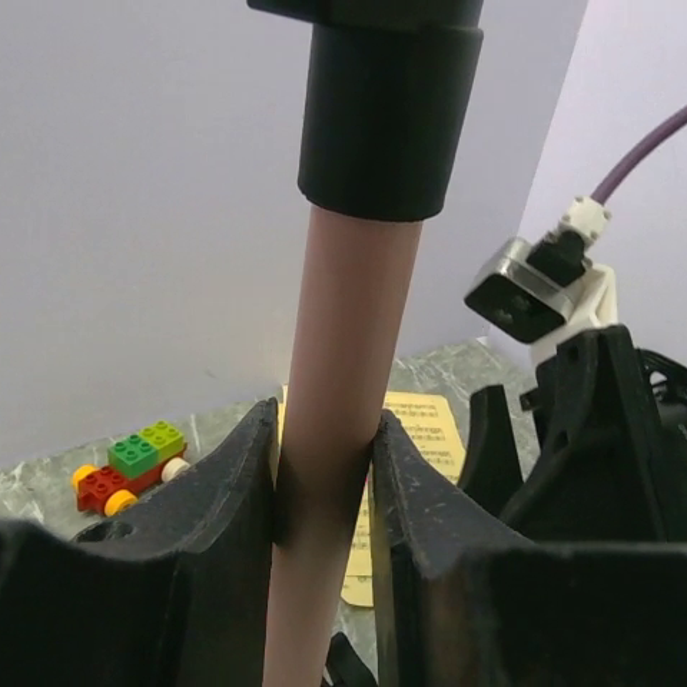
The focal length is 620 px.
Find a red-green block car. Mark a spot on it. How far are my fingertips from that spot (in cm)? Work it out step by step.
Where the fingertips would meet: pixel (329, 420), depth ≈ 14.9 cm
Red-green block car: pixel (129, 465), depth ≈ 55.7 cm
Ahead = object depth − fingertip depth = 55.7 − 14.9 = 40.8 cm
Right of the fingertips ≈ -19.7 cm
Down from the fingertips ≈ 8.9 cm
Straight-line distance = √(ahead² + right² + down²) = √(40.8² + (-19.7)² + 8.9²) = 46.2 cm
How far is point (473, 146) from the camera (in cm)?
77.9
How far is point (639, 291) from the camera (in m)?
0.795
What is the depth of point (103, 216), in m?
0.539
